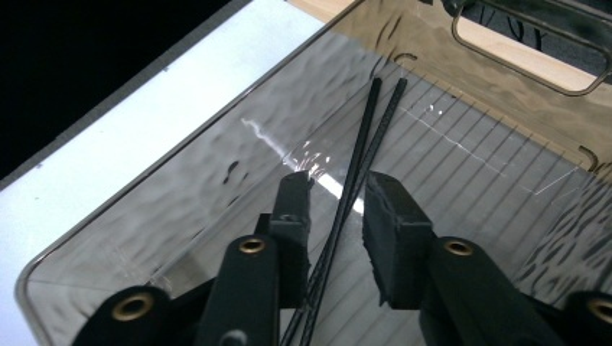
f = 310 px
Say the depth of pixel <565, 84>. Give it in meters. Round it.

Maybe 0.18 m.

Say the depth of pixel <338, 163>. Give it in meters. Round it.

Maybe 0.21 m.

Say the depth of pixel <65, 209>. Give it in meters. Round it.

Maybe 0.23 m.

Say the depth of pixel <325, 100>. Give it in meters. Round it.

Maybe 0.21 m.

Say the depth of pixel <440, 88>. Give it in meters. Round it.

Maybe 0.23 m.

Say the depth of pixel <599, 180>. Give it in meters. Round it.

Maybe 0.18 m.

